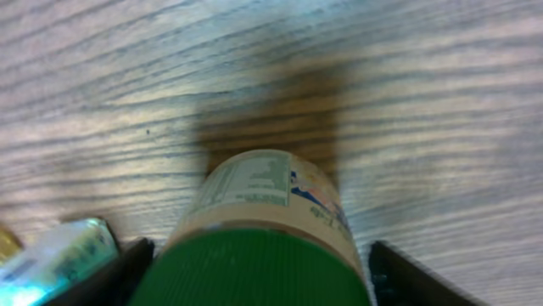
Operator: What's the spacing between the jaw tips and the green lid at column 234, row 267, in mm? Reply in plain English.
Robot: Measured from the fingertips, the green lid at column 234, row 267 is 38mm away.
